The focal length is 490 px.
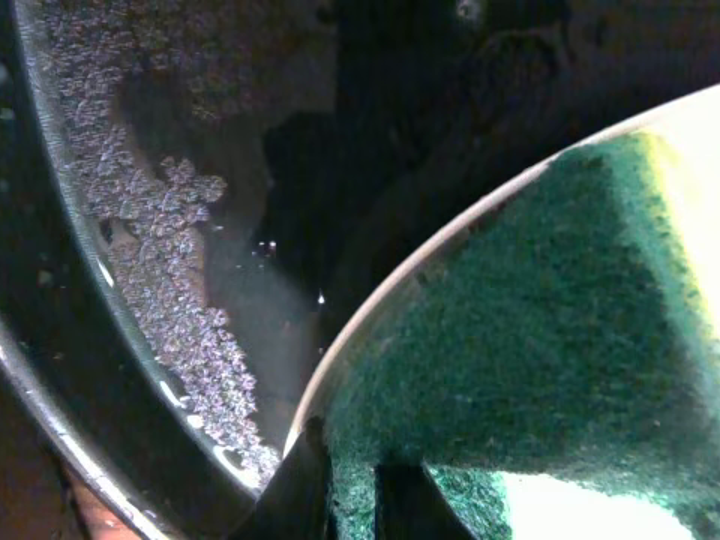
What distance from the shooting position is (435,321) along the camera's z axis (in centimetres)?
9.8

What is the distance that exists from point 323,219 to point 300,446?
4.1cm

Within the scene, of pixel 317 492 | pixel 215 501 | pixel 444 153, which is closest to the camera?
pixel 317 492

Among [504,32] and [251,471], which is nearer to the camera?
[504,32]

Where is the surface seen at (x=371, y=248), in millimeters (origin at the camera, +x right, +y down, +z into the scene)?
(2, -4, 98)

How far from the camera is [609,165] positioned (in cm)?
9.1

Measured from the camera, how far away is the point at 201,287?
3.94 inches

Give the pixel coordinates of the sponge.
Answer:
(545,345)

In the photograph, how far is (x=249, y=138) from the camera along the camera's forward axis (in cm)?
8.5

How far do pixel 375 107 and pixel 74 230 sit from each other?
0.208 ft

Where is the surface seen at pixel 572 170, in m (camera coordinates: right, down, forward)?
(0.040, -0.019, 0.092)

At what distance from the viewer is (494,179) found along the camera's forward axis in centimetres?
9.4

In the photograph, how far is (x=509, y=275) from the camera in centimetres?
9.6

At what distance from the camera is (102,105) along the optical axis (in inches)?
3.31

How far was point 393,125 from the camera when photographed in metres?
0.087

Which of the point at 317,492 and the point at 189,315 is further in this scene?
the point at 189,315

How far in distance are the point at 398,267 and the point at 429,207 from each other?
0.014 metres

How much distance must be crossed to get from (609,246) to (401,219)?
4.1 cm
